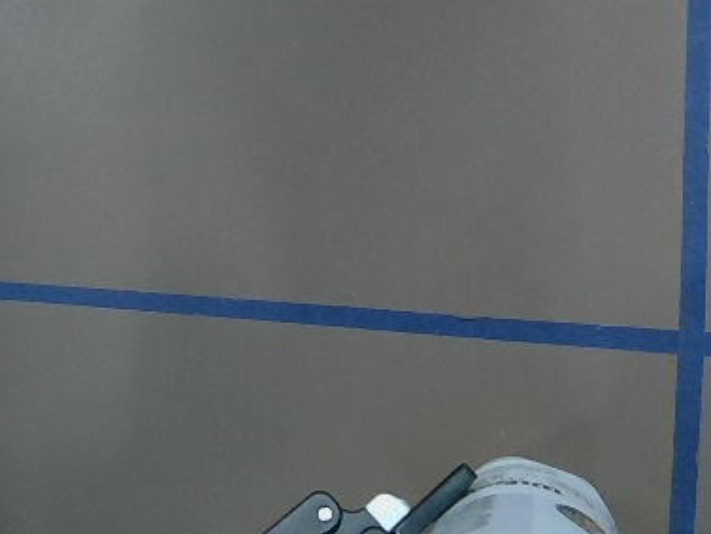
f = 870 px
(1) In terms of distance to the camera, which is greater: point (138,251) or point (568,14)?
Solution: point (138,251)
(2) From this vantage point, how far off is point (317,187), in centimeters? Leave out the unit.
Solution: 43
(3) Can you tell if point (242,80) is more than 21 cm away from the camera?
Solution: Yes
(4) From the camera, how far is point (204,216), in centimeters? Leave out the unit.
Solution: 44
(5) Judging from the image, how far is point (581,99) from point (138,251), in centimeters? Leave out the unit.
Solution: 23
